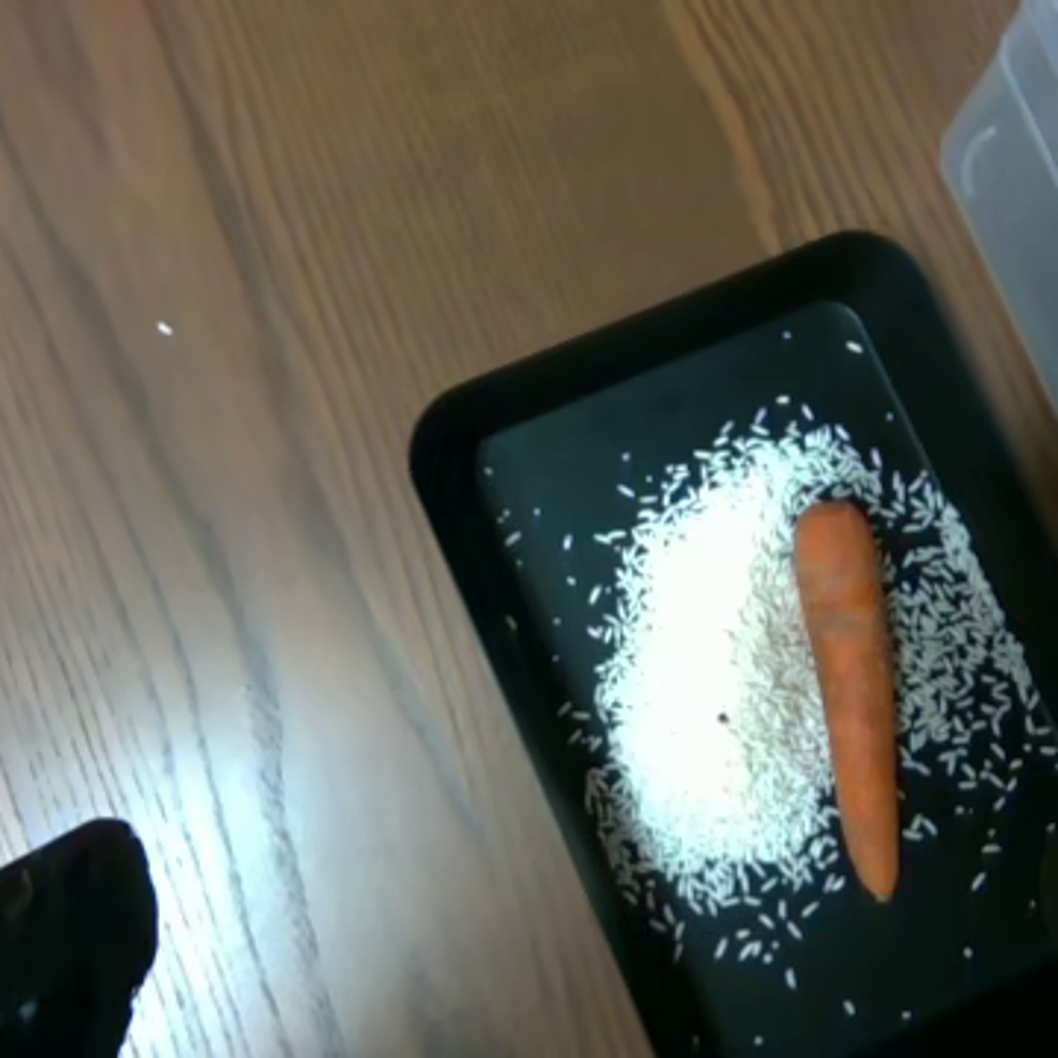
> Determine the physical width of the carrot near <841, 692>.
2.5 centimeters
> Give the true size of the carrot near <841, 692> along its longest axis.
14.1 centimeters
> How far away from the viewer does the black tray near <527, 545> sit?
34.6 centimeters
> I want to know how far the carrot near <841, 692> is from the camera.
32.6 centimeters
